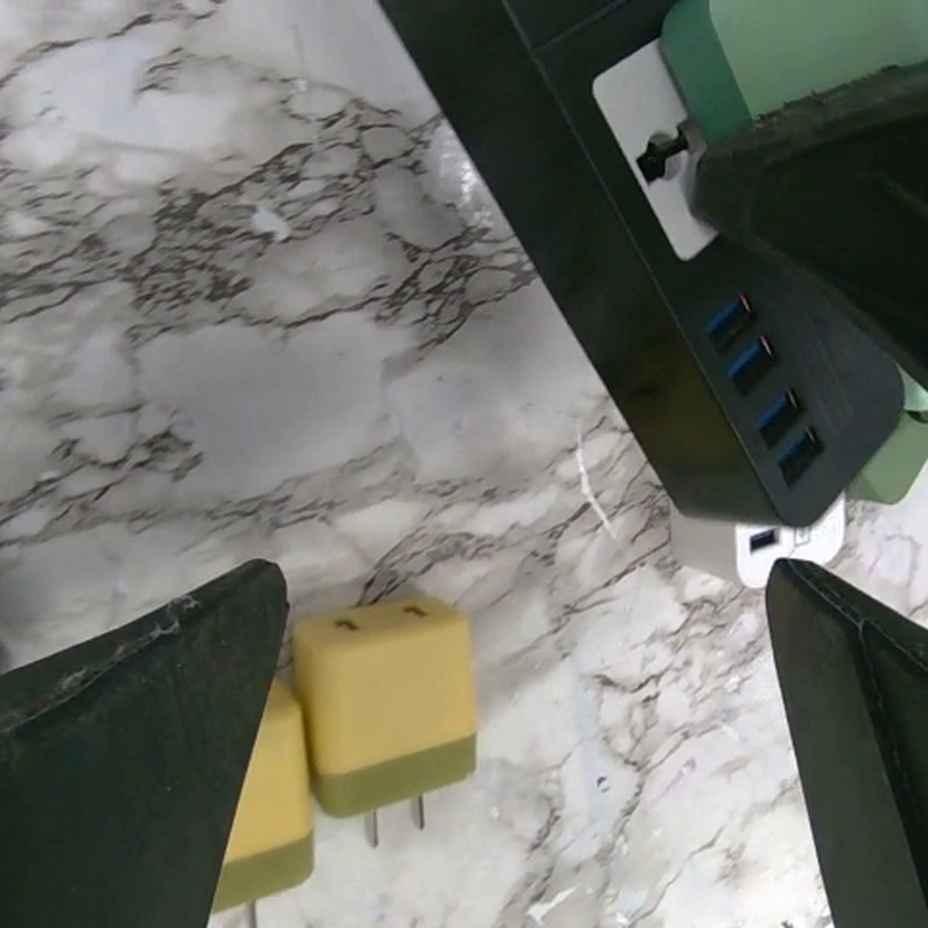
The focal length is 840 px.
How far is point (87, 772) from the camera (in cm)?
8.5
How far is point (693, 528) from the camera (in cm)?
27.0
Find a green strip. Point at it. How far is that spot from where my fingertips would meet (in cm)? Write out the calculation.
Where the fingertips would meet: at (529, 580), depth: about 14.9 cm
Green strip: at (395, 782), depth: about 20.4 cm
Forward = object depth - fingertip depth = 20.4 - 14.9 = 5.5 cm
Right of the fingertips: about -3.6 cm
Down from the fingertips: about 5.7 cm
Straight-line distance = sqrt(forward^2 + right^2 + down^2) = sqrt(5.5^2 + (-3.6)^2 + 5.7^2) = 8.7 cm
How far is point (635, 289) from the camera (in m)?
0.148
